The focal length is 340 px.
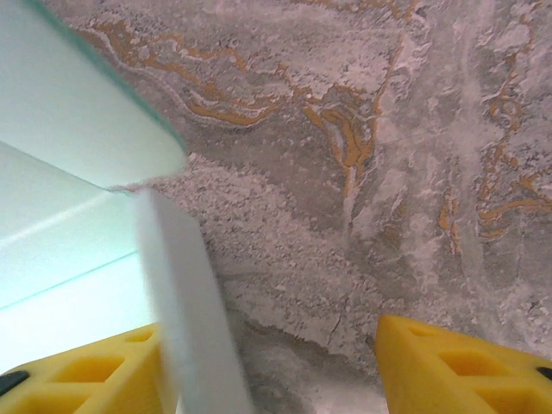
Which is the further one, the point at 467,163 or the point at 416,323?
the point at 467,163

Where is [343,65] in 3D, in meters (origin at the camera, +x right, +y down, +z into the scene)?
(0.024, -0.050, 0.119)

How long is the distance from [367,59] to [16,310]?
0.167 meters

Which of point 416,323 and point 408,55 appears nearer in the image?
point 416,323

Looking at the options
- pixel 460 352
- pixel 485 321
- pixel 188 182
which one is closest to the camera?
pixel 460 352

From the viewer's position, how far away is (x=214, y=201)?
124 millimetres

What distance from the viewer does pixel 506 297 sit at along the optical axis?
10.4 centimetres

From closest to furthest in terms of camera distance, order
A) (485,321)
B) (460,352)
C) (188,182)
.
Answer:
(460,352) < (485,321) < (188,182)

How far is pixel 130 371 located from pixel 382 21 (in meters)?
0.129

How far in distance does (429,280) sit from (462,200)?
28mm

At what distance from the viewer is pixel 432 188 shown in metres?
0.110

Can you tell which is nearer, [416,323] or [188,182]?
[416,323]

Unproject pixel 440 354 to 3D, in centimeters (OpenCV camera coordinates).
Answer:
(3.4, 3.1, 6.9)

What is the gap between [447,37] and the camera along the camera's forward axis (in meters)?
0.113

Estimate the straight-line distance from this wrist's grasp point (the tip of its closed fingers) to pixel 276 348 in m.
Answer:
0.027

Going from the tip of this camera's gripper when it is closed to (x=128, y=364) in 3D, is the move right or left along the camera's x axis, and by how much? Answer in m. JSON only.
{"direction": "left", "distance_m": 0.031}

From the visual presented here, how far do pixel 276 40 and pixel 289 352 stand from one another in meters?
0.112

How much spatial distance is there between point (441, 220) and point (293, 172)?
5.1 centimetres

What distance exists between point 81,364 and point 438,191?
0.109m

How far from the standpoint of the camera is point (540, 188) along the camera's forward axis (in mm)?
105

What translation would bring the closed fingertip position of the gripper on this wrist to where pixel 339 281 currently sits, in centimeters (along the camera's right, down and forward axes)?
(2.0, -1.0, 2.1)

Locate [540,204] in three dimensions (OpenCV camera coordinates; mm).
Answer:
(82, -1, 104)

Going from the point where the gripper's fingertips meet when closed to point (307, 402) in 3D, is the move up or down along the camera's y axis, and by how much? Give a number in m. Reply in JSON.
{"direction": "down", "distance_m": 0.030}

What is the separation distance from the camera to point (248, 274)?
0.393 ft

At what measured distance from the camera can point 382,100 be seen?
116mm

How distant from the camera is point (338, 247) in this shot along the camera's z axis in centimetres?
11.5

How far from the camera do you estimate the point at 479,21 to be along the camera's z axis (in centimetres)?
11.1
